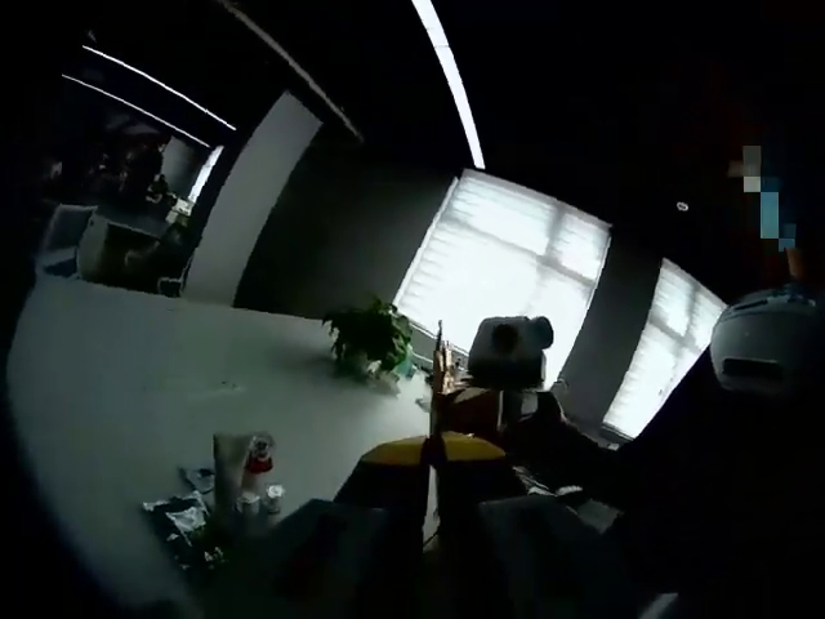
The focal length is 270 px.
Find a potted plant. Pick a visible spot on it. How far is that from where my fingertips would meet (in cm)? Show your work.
Where the fingertips would meet: at (412, 414), depth ≈ 12.4 cm
Potted plant: at (374, 334), depth ≈ 110.6 cm
Forward = object depth − fingertip depth = 110.6 − 12.4 = 98.2 cm
Right of the fingertips ≈ -17.3 cm
Down from the fingertips ≈ 5.3 cm
Distance = √(forward² + right² + down²) = √(98.2² + (-17.3)² + 5.3²) = 99.9 cm
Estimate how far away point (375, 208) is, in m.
2.926
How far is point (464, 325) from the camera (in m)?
2.547
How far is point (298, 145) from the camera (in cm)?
245.3
